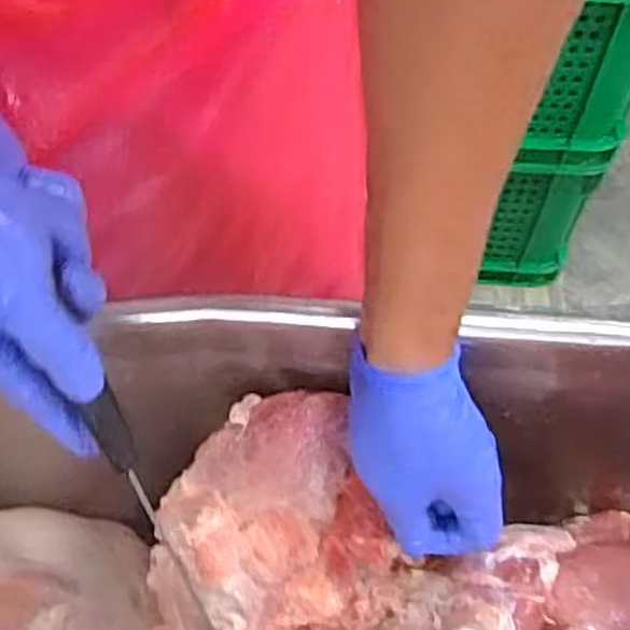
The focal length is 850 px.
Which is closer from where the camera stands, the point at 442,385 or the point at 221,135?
the point at 442,385

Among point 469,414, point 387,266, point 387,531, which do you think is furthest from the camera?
point 387,531

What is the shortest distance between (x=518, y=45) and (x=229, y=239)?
245 millimetres

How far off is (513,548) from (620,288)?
3.028 feet

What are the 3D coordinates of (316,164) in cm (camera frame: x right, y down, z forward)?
(-0.1, -9.7, 55.9)

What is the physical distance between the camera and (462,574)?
49.8cm

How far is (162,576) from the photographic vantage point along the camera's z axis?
48.2 cm

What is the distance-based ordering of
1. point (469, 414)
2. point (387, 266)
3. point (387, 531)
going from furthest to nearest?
point (387, 531) > point (469, 414) > point (387, 266)

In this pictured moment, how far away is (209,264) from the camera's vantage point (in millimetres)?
531

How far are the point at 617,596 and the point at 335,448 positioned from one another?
0.181 meters

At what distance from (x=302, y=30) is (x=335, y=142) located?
0.099m

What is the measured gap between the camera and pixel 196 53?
44.6cm

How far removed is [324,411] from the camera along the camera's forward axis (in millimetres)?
506

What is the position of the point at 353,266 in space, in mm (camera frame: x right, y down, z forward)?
(28, -36, 659)

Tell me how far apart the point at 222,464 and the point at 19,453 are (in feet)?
0.606

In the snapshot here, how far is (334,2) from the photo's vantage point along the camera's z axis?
19.83 inches

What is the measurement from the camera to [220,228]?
0.523 metres

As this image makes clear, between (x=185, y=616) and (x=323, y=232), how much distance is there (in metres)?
0.275

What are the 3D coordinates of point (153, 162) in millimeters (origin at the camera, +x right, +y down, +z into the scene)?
(-90, -84, 468)

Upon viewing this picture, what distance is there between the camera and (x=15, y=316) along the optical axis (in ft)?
1.119

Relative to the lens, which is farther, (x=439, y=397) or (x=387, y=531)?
(x=387, y=531)

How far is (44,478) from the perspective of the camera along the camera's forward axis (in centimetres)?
61.8
